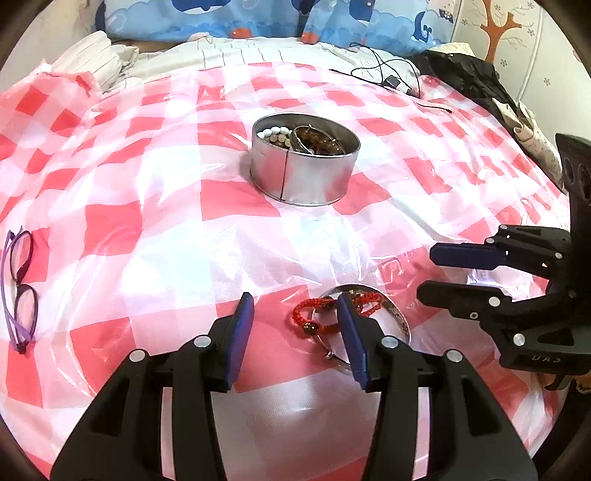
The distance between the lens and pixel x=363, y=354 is 73 millimeters.
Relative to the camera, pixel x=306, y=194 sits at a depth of 188 millimeters.
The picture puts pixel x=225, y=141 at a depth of 217 millimeters.
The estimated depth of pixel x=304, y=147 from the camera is 216 millimeters.
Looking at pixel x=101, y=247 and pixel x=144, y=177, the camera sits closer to pixel x=101, y=247.
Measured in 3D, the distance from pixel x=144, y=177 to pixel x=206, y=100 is 271 millimeters.
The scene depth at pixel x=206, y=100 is 341 millimeters.
